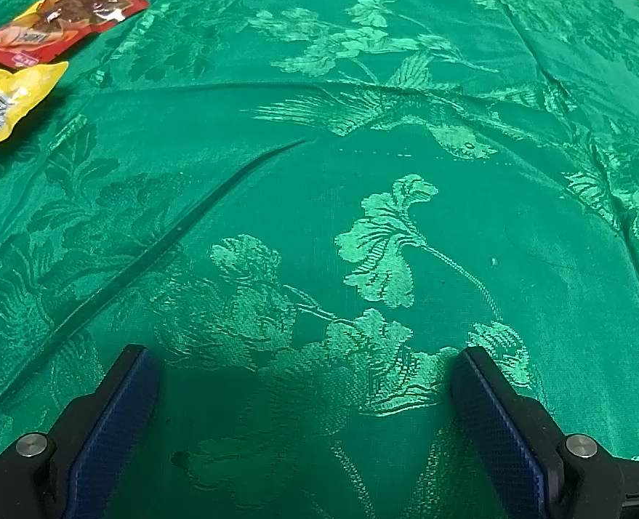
For the surface at [123, 512] versus the surface at [234, 130], the deeper object is the surface at [234, 130].
Between the surface at [633, 15] and the surface at [325, 49], the object deeper in the scene is the surface at [633, 15].
The camera is separated from the surface at [263, 421] by 0.113 m.
Of the surface at [488, 299] and the surface at [211, 199], the camera is closer to the surface at [488, 299].
The distance separating the surface at [633, 15] and the surface at [234, 130] is roughly 0.411 m.
